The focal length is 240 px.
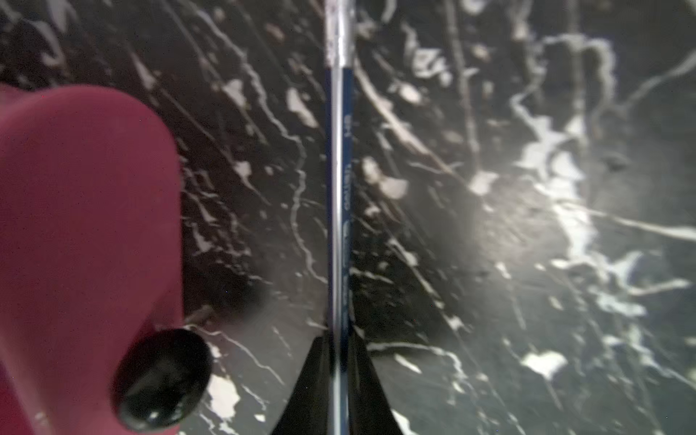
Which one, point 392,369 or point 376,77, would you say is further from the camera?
point 392,369

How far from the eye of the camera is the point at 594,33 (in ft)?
0.146

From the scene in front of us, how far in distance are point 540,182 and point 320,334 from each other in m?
0.075

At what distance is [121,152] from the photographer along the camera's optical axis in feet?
0.219

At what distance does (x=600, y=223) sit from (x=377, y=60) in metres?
0.061

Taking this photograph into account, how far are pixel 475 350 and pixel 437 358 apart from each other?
1.2 cm

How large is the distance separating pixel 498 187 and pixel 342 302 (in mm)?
51

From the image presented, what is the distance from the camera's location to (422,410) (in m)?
0.086

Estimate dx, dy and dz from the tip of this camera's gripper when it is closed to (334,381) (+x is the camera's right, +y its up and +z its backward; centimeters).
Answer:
(-0.2, -0.4, 1.1)

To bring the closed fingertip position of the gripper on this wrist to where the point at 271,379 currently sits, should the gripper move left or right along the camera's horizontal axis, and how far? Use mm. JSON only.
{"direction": "left", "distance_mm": 29}

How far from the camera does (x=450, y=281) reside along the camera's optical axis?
6.7 centimetres

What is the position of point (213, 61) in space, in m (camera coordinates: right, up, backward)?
(-0.032, 0.036, -0.061)

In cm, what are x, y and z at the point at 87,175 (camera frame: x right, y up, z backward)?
(-6.3, 0.9, -6.1)

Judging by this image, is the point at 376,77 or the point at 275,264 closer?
the point at 376,77

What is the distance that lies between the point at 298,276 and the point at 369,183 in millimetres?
36

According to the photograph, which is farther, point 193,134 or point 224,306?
point 224,306

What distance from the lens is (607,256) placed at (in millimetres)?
57

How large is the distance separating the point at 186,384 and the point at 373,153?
0.305 feet

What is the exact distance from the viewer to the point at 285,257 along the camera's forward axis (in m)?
0.075

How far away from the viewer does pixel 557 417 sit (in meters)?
0.076

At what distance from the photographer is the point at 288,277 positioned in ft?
0.255

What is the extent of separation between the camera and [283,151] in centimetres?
6.5

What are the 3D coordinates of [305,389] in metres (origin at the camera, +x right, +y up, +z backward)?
(-0.010, -0.046, -0.068)

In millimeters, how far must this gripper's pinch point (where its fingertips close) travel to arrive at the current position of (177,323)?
65
